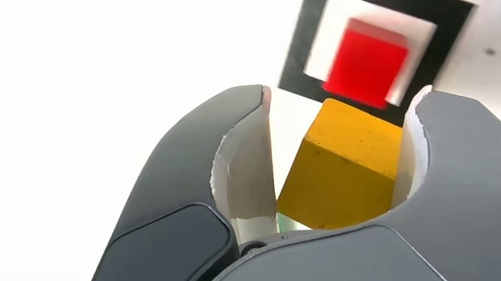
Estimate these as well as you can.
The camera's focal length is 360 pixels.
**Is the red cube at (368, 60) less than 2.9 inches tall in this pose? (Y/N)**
Y.

